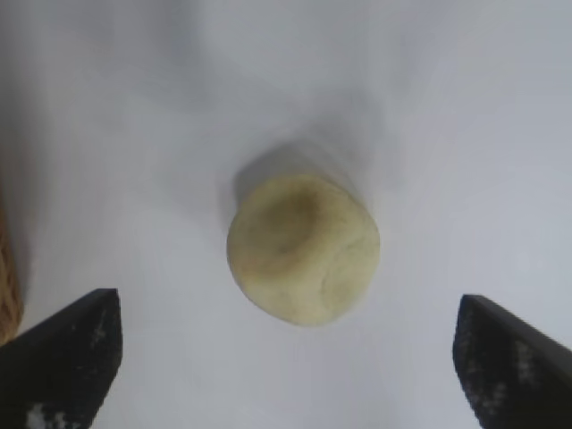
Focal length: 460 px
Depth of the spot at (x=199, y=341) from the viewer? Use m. 0.203 m
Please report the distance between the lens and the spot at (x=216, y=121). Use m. 0.184 m
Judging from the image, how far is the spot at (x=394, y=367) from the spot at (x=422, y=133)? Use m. 0.095 m
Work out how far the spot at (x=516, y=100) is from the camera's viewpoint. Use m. 0.163 m
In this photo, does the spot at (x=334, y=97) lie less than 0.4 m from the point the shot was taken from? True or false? true
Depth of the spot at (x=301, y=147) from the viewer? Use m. 0.180 m
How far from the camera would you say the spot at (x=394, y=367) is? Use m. 0.188 m
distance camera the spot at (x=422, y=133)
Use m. 0.170 m
